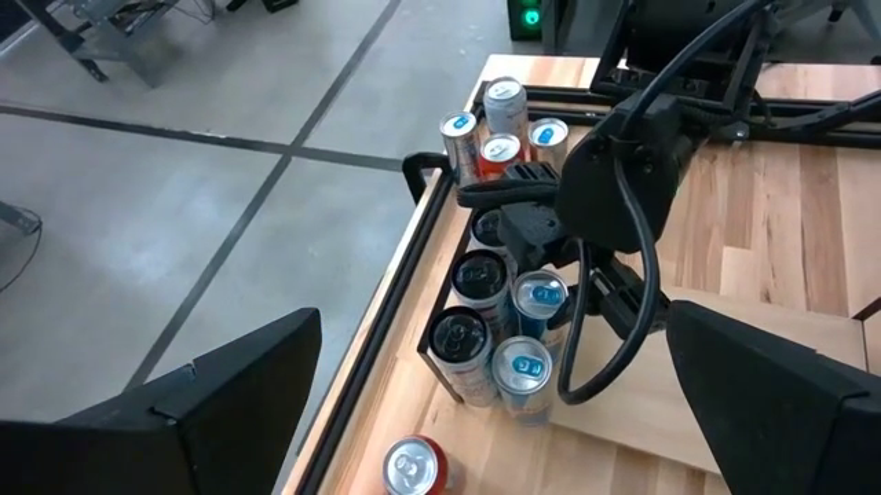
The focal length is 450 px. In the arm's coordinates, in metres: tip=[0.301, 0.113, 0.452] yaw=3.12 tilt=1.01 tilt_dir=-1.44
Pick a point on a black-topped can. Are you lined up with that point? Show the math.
Black-topped can: pixel (482, 279)
Going straight down, the gripper lands: below the picture
Gap right in the picture ≈ -0.035 m
Gap up in the picture ≈ 0.182 m
Picture right, in the arm's axes = (cos(yaw), sin(yaw)) = (cos(3.12), sin(3.12)) = (-1.000, 0.022)
Picture up, in the arm's axes = (-sin(yaw), cos(yaw)) = (-0.022, -1.000)
Move = gap right × picture right + gap up × picture up = -0.035 × (-1.000, 0.022) + 0.182 × (-0.022, -1.000) = (0.031, -0.183) m
Target = tip + move = (0.301, 0.113) + (0.031, -0.183) = (0.332, -0.070) m
Length of the move = √(0.031² + (-0.183)²) = 0.186 m
Lined up (within 0.02 m)? 0.186 ≥ 0.02, so no
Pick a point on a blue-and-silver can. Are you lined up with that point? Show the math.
Blue-and-silver can: pixel (540, 289)
Going straight down, the gripper lands: below the picture
Gap right in the picture ≈ 0.017 m
Gap up in the picture ≈ 0.176 m
Picture right, in the arm's axes = (cos(yaw), sin(yaw)) = (cos(3.12), sin(3.12)) = (-1.000, 0.022)
Picture up, in the arm's axes = (-sin(yaw), cos(yaw)) = (-0.022, -1.000)
Move = gap right × picture right + gap up × picture up = 0.017 × (-1.000, 0.022) + 0.176 × (-0.022, -1.000) = (-0.021, -0.176) m
Target = tip + move = (0.301, 0.113) + (-0.021, -0.176) = (0.280, -0.063) m
Length of the move = √((-0.021)² + (-0.176)²) = 0.177 m
Lined up (within 0.02 m)? 0.177 ≥ 0.02, so no
